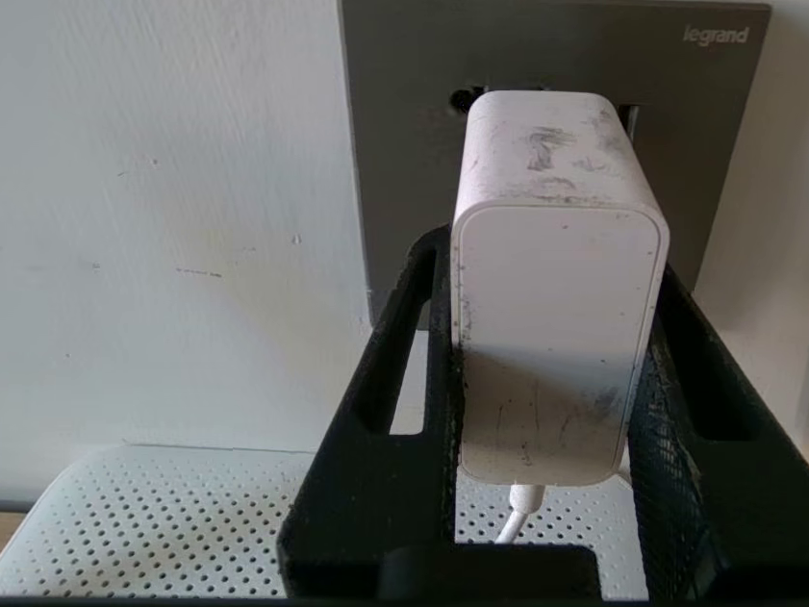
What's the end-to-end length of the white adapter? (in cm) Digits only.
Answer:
7.4
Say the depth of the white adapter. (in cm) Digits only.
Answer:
9.0
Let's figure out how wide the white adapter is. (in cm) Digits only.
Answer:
3.0
